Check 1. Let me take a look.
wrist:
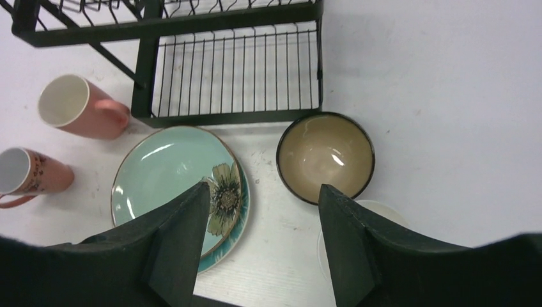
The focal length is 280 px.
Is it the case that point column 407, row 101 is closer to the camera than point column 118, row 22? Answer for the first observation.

No.

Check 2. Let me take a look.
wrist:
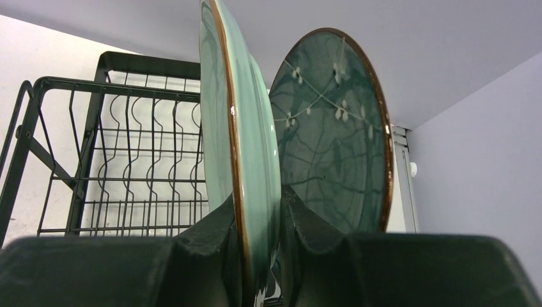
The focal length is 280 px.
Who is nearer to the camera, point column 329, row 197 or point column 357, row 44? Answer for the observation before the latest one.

Point column 329, row 197.

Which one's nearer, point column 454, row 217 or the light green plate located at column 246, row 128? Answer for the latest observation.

The light green plate located at column 246, row 128.

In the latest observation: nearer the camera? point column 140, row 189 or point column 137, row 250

Point column 137, row 250.

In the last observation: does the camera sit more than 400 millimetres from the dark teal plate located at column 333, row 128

No.

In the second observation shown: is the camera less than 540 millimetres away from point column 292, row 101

Yes.

